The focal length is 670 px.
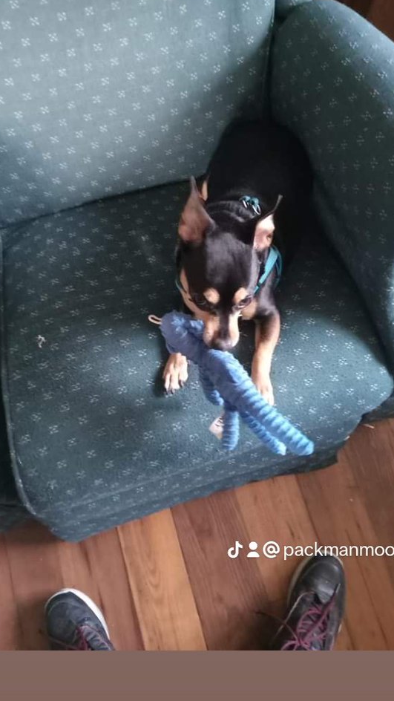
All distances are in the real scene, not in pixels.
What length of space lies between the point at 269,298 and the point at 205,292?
0.55ft

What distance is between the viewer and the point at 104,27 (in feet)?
4.49

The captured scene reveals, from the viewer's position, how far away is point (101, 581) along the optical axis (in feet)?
5.36

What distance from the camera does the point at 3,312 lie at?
1.46m

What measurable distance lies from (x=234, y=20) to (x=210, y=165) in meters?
0.33

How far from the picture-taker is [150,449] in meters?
1.29

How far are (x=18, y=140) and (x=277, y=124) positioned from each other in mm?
601

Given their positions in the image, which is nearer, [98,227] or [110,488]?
[110,488]

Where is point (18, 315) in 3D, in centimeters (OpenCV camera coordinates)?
(-38, -7, 143)

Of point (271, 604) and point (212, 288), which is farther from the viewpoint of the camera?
point (271, 604)

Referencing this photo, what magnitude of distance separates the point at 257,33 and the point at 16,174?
637 millimetres

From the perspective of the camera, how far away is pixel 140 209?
1.60 m

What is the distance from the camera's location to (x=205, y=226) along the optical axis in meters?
1.26

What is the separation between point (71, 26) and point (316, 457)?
113 cm

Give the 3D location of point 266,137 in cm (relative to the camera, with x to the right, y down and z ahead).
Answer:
(16, -49, 152)

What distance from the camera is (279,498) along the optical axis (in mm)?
1714

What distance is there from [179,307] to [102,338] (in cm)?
18

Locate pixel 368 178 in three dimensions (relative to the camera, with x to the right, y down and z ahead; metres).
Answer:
(0.33, -0.33, 1.29)

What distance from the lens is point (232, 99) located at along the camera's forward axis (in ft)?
5.12

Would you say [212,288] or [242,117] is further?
[242,117]

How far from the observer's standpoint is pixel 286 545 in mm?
1666
